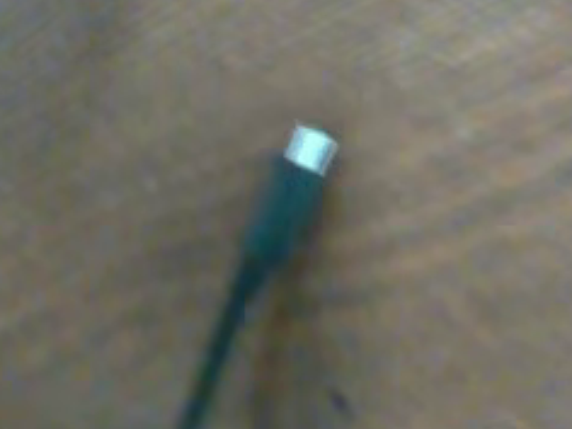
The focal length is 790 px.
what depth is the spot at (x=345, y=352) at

6 in

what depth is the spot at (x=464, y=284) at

5 in

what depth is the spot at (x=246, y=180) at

6 in

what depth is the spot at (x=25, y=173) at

7 in

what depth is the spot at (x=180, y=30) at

6 in

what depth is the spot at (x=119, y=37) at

6 in

